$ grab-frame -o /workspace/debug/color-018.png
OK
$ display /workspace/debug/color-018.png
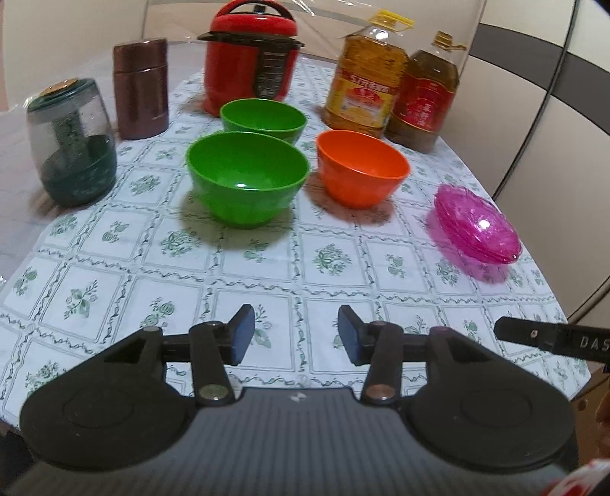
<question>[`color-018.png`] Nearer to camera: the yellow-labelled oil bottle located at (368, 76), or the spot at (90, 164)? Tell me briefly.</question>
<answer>The spot at (90, 164), by the look of it.</answer>
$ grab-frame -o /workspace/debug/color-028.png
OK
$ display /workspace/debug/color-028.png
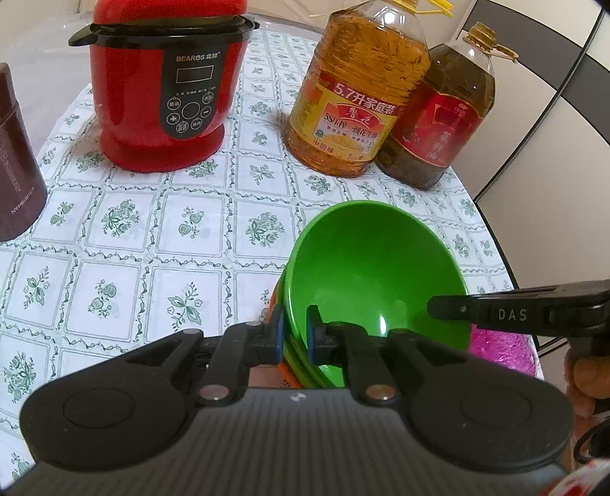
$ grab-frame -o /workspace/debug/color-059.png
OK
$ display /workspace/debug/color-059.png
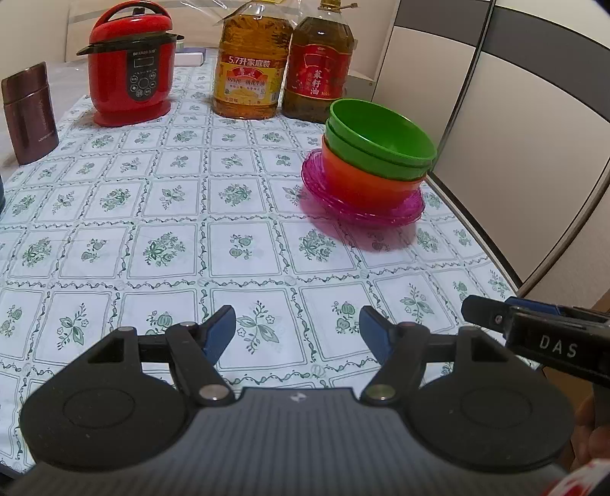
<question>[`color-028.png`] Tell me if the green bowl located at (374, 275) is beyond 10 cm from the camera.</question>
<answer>yes</answer>
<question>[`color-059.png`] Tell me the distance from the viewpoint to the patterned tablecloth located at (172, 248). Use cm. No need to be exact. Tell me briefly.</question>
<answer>Roughly 29 cm from the viewpoint.</answer>
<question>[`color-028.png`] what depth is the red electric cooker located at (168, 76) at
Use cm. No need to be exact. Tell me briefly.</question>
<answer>Roughly 24 cm from the viewpoint.</answer>
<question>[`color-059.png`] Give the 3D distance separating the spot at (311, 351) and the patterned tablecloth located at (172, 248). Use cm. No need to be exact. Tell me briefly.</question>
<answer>Best guess: 18 cm.</answer>
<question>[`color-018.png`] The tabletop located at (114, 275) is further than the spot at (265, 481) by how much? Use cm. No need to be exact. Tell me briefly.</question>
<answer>It's 21 cm farther away.</answer>
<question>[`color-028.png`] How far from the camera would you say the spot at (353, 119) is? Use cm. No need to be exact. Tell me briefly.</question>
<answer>Close to 38 cm.</answer>
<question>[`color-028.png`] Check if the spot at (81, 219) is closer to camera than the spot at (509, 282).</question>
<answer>yes</answer>
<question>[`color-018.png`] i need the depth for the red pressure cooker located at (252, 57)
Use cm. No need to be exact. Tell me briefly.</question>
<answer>That's 48 cm.</answer>
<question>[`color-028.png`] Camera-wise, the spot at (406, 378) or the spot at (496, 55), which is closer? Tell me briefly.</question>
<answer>The spot at (406, 378) is in front.</answer>
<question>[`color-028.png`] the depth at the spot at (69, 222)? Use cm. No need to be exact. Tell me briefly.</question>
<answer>It's roughly 26 cm from the lens.</answer>
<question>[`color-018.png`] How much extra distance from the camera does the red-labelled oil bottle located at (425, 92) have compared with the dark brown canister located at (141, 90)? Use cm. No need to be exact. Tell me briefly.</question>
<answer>18 cm, approximately.</answer>
